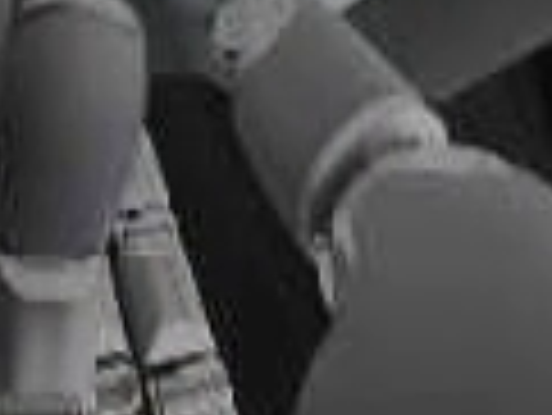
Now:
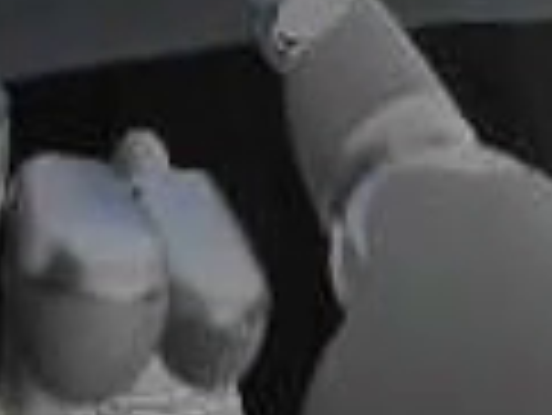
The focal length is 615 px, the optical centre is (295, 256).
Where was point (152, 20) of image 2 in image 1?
out of view
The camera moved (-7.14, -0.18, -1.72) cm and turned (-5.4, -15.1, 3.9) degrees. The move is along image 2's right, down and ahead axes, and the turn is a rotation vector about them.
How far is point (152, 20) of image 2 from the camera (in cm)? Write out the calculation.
Same point in image 1: out of view, so can't triangulate
Estimated depth ≈ 24.9 cm
